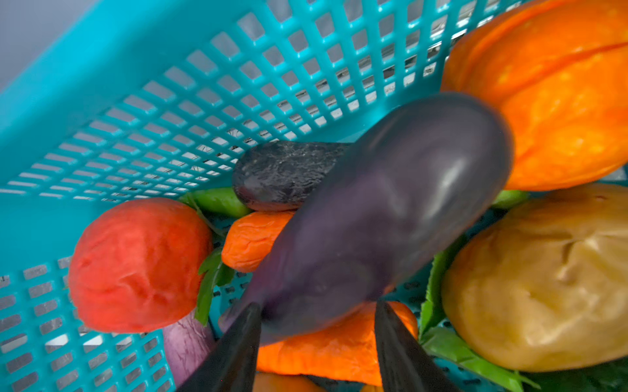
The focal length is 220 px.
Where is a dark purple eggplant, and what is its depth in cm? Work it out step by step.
Position in the image: (280, 170)
Edges: (289, 209), (292, 142)
Apparent span = √((292 − 289)² + (209 − 142)²) = 67 px
Real span ≈ 3.6 cm
Distance from the camera = focal length × real span / apparent span = 220 × 3.6 / 67 = 11.8 cm
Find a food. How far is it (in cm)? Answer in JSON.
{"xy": [535, 291], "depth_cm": 8.2}
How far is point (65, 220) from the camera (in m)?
0.13
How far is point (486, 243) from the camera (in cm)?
10.1
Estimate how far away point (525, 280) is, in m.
0.08
